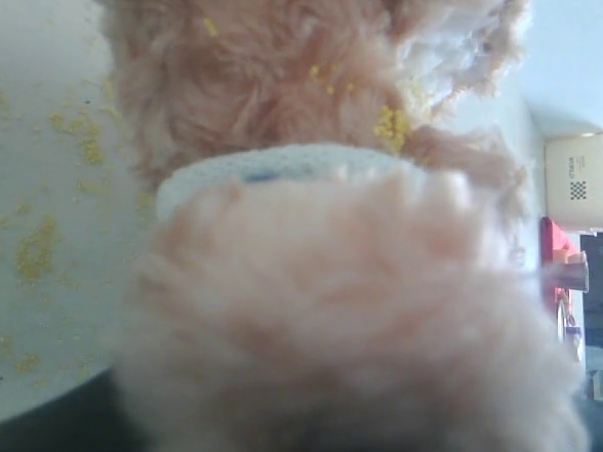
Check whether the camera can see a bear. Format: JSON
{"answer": true}
